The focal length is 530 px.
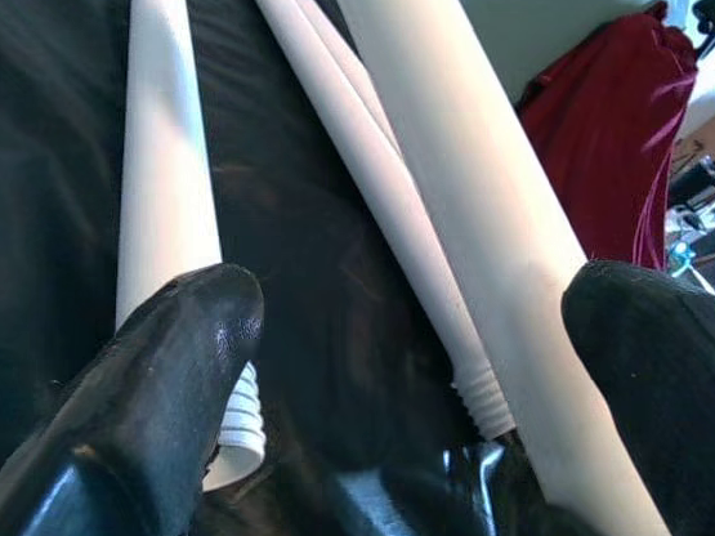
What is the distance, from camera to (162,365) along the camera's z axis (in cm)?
6.5

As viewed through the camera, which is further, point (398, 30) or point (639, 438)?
point (398, 30)

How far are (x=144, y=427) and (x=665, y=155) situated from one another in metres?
0.983

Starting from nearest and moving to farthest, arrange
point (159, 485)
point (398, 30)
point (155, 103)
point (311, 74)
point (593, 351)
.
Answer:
point (159, 485)
point (593, 351)
point (398, 30)
point (155, 103)
point (311, 74)

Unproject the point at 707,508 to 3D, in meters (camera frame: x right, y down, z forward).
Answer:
(0.043, 0.030, 0.064)

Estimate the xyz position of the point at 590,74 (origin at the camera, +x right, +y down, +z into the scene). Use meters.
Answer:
(0.401, -0.334, 0.880)

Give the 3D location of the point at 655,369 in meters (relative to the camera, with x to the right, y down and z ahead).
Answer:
(0.042, 0.014, 0.073)

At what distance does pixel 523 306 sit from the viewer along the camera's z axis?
0.109m

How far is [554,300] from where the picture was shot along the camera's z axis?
0.107 metres

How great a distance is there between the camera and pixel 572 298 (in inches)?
3.69

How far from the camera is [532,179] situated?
0.419 ft

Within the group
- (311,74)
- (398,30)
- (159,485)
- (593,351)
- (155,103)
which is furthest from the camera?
(311,74)

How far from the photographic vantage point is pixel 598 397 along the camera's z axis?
9.5 cm

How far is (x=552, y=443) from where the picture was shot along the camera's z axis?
9.8 cm

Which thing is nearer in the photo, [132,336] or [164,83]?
[132,336]

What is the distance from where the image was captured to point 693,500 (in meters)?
0.066

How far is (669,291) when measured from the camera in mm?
72

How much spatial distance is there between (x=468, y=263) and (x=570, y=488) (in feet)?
0.171

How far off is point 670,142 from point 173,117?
896mm

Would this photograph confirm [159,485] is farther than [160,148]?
No

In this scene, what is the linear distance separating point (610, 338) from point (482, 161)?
59mm

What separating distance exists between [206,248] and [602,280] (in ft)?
0.398

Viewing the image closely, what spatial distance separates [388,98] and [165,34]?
0.144 metres
